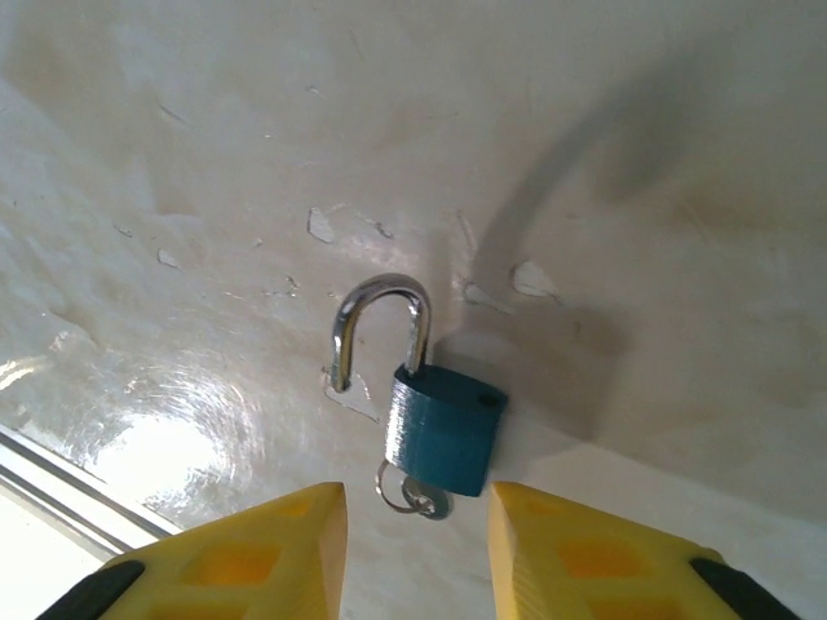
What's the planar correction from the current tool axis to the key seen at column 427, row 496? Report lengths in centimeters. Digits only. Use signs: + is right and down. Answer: (0.3, 2.6)
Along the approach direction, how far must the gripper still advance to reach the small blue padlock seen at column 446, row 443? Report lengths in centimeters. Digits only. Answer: 1.6
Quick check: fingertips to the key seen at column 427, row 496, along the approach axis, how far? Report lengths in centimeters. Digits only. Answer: 2.9
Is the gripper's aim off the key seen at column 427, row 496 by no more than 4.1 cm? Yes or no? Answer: Yes
